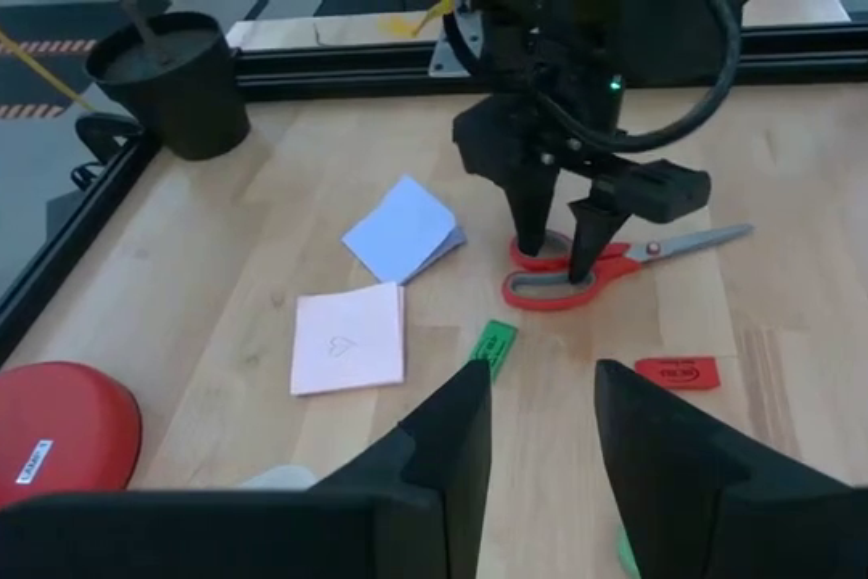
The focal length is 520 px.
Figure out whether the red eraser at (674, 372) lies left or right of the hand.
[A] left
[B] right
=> B
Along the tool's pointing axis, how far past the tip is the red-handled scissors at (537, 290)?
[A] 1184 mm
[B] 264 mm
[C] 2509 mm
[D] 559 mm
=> B
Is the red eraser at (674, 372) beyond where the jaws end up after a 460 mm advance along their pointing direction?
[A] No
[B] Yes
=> A
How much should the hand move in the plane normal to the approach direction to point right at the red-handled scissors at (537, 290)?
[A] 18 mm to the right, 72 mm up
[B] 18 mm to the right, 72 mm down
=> B
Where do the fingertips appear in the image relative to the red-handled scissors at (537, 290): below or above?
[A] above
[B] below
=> B
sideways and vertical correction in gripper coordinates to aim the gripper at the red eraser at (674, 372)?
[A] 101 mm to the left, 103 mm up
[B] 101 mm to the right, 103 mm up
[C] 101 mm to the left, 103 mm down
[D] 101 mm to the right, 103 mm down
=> D
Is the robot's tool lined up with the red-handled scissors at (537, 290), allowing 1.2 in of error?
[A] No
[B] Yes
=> A
